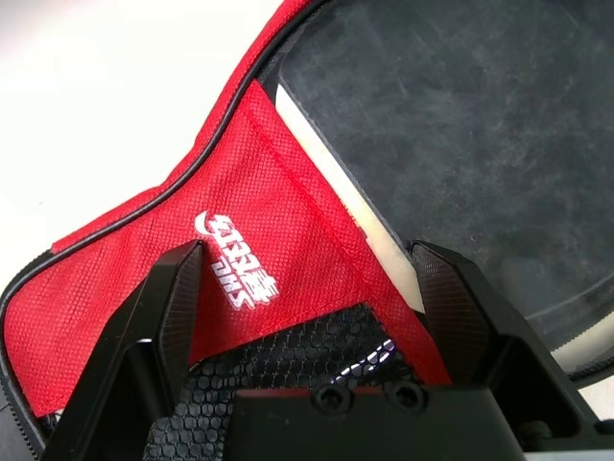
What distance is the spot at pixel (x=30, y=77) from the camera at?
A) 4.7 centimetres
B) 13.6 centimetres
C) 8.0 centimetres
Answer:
B)
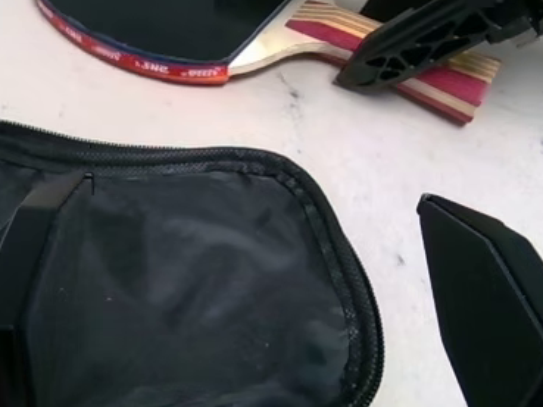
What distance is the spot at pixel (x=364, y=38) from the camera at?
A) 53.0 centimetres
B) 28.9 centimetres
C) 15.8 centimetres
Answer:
B)
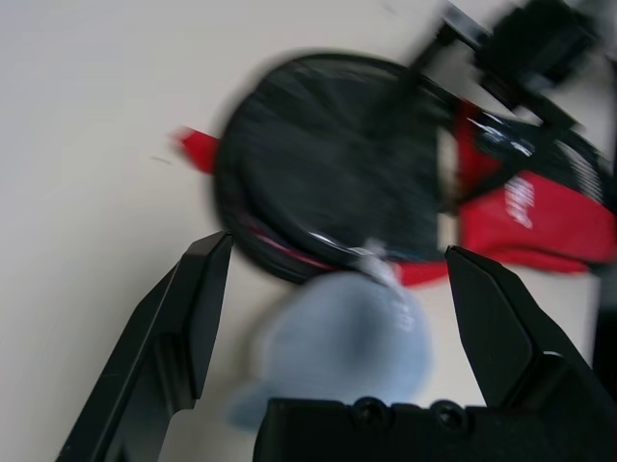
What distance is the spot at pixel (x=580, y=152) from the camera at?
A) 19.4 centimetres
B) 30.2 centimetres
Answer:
B)
